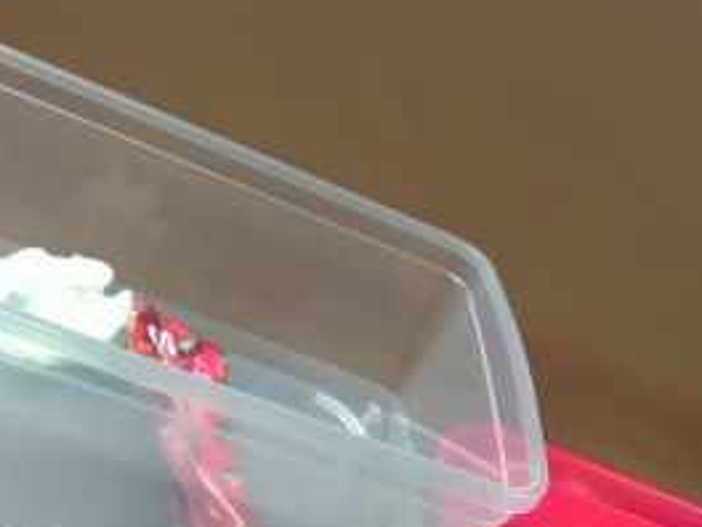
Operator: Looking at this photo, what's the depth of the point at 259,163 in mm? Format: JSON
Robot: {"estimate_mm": 393}
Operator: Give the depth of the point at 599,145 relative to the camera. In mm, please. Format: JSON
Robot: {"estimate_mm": 588}
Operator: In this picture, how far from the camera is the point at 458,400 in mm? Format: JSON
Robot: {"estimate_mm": 356}
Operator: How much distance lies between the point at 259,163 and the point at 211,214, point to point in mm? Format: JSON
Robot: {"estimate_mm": 33}
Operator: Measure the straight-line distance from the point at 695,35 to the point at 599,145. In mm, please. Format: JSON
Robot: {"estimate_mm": 89}
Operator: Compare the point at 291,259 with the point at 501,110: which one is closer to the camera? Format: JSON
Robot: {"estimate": "point at 291,259"}
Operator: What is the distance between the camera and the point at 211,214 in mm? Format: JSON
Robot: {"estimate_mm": 402}
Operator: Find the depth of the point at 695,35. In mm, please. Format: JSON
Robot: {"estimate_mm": 556}
